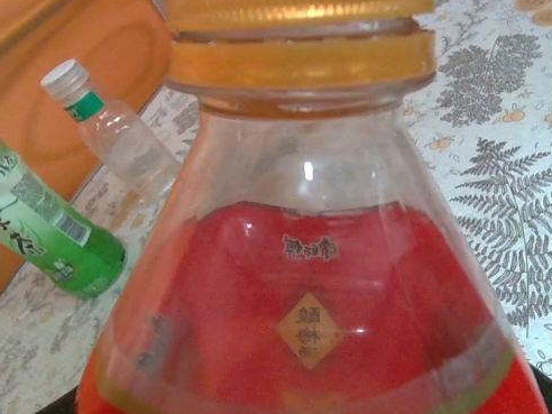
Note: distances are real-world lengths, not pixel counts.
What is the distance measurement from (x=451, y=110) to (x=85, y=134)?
1.148ft

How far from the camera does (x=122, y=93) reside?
0.73 m

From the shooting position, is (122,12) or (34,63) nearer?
(34,63)

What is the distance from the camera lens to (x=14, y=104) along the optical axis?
1.952ft

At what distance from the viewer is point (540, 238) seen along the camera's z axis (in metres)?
0.26

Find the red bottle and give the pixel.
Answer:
[318, 340]

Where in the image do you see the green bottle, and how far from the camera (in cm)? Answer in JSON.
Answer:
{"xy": [31, 217], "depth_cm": 37.7}

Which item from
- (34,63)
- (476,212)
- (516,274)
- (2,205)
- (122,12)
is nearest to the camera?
(516,274)

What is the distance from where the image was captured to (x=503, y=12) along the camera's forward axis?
425 millimetres

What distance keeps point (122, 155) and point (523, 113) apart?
37.5cm

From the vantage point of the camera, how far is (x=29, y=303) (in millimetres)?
487

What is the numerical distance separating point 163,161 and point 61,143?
0.25m

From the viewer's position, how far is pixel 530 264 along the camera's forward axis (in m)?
0.25

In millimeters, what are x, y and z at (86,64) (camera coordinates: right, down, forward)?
(-290, -220, 680)

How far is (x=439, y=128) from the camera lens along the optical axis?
36.2cm

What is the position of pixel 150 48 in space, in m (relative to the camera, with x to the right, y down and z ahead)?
(-0.222, -0.282, 0.779)

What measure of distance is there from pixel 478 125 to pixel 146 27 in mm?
632

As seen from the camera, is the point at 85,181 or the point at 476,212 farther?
the point at 85,181

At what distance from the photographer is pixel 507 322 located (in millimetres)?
235
